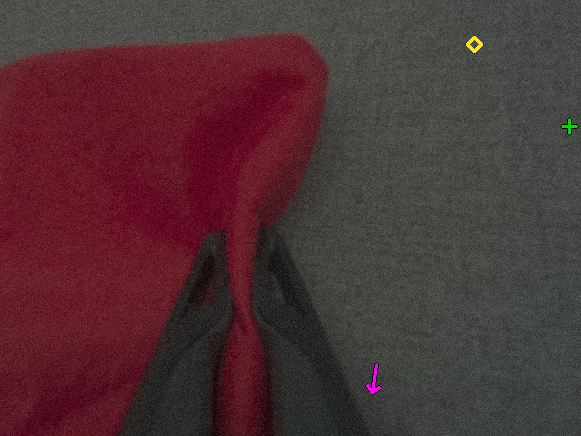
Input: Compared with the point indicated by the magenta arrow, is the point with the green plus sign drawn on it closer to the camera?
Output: Nope.
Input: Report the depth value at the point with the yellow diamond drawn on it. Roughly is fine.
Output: The distance from the camera to the point with the yellow diamond drawn on it comes out to 0.13 m.
